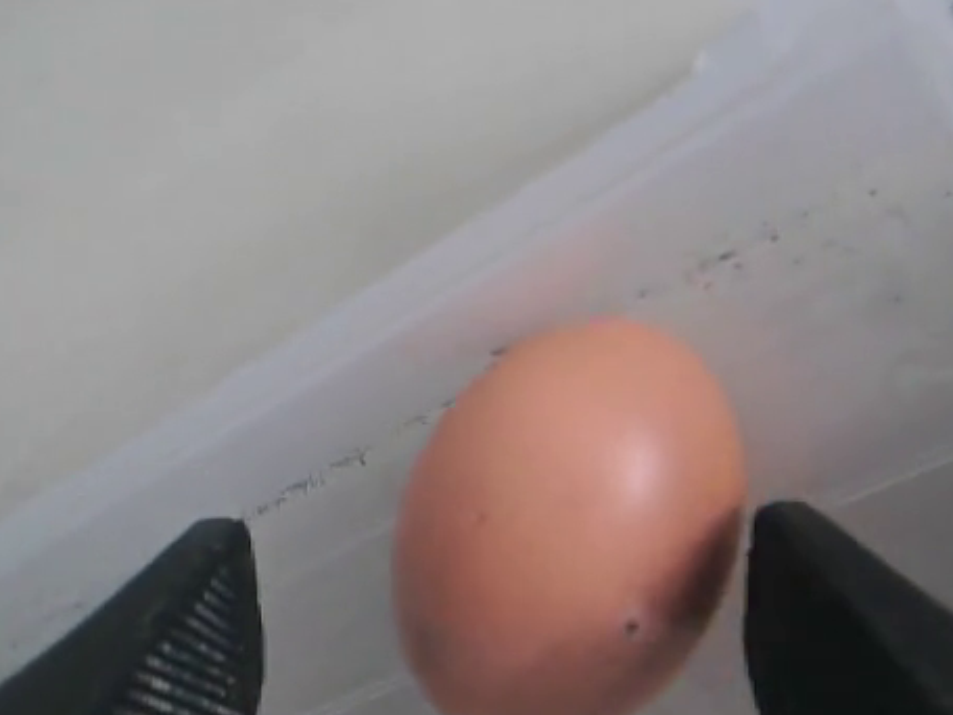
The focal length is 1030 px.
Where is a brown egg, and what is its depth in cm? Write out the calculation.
Location: (569, 523)
Edges: (419, 458), (714, 606)
Apparent span = sqrt((714 - 419)**2 + (606 - 458)**2) = 330 px
True span ~ 3.8 cm
Depth = focal length * true span / apparent span = 1030 * 3.8 / 330 = 11.9 cm
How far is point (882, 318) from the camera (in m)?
0.146
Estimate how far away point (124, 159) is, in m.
0.204
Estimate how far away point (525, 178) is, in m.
0.168
